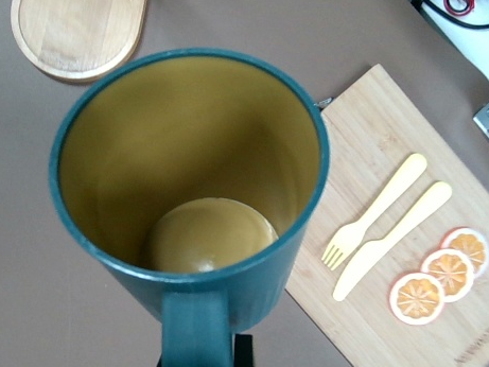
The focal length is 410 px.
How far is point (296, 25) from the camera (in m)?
0.460
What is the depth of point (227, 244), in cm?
20.0
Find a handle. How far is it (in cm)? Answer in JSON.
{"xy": [409, 171], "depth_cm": 44.2}
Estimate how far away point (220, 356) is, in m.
0.107
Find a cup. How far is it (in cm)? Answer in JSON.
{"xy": [179, 128], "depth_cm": 15.9}
